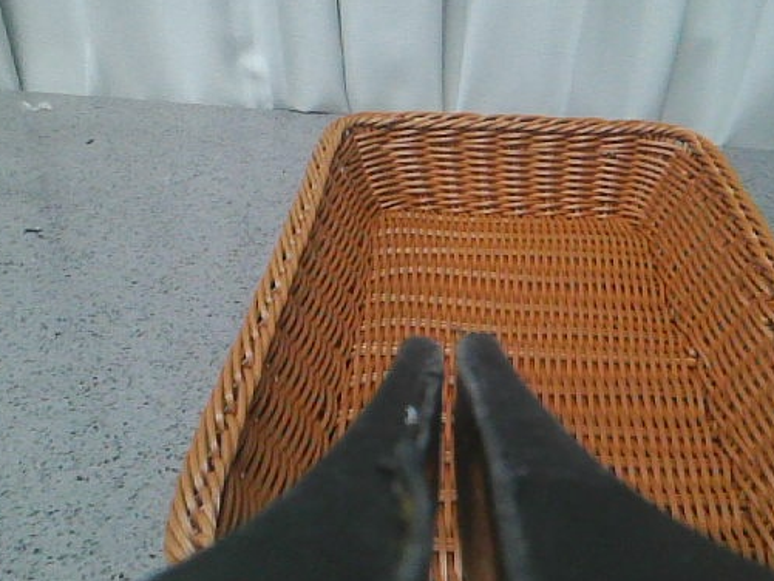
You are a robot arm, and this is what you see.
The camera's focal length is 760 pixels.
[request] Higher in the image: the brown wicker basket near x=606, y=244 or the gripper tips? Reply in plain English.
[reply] In the image, the brown wicker basket near x=606, y=244 appears higher than the gripper tips.
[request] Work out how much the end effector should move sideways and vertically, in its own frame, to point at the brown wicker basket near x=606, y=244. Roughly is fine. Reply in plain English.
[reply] Shift 103mm right and 112mm down.
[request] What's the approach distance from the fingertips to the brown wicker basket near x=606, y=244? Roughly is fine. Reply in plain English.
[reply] Approx. 333mm.
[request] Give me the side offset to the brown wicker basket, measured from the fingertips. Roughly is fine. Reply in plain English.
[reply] Looks like 103mm right.
